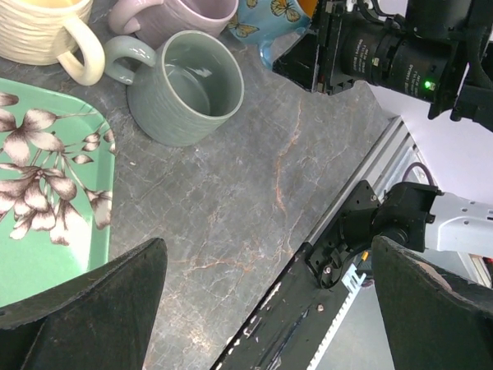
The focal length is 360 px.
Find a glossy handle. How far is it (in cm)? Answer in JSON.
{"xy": [124, 25], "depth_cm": 34.4}
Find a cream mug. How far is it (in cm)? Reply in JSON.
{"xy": [32, 30], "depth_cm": 28.0}
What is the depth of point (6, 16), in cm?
26.6
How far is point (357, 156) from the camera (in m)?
0.620
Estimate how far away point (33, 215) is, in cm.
30.7
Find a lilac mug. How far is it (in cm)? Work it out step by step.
Position in the image: (151, 18)
Opposite edges: (109, 24), (227, 24)
Span in the image = 227 - 109 = 118 px
True span ≈ 11.5 cm
Distance from the camera = focal length × true span / span in the image = 360 × 11.5 / 118 = 35.1 cm
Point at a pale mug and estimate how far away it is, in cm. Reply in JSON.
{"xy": [180, 103], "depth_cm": 32.6}
